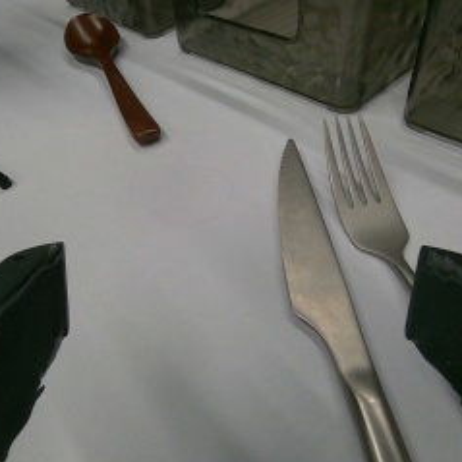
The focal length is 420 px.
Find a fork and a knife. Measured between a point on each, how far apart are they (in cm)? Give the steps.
Fork: pixel (375, 229), depth ~ 17.4 cm
Knife: pixel (316, 285), depth ~ 15.6 cm
Offset across the image ~ 3.7 cm
Depth offset = 17.4 - 15.6 = 1.8 cm
Total distance = sqrt(offset across the image**2 + depth offset**2) = sqrt(3.7**2 + 1.8**2) = 4.1 cm
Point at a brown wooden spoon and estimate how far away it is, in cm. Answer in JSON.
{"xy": [91, 33], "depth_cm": 30.7}
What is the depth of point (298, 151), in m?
0.207
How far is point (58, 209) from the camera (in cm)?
20.6
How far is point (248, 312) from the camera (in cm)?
15.4
